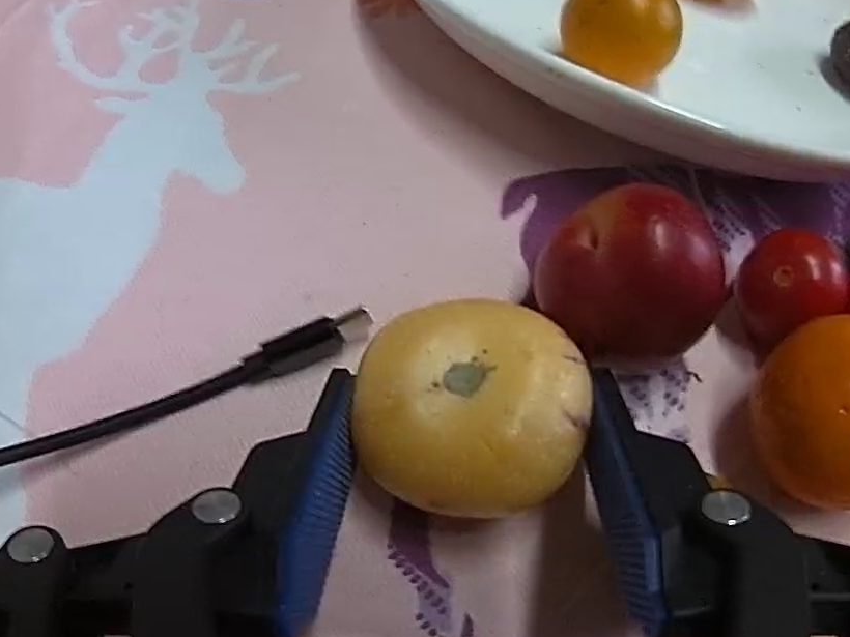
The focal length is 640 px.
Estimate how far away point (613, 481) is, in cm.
9.1
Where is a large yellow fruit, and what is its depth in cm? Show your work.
Location: (475, 397)
Edge pixels: (355, 394), (588, 421)
Apparent span = sqrt((588 - 355)^2 + (421 - 394)^2) = 235 px
Actual span: about 4.0 cm
Distance from the camera = focal length * actual span / apparent span = 640 * 4.0 / 235 = 10.9 cm
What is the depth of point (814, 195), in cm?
18.7
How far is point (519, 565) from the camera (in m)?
0.114
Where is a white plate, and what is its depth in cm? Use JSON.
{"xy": [745, 97], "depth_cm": 20.3}
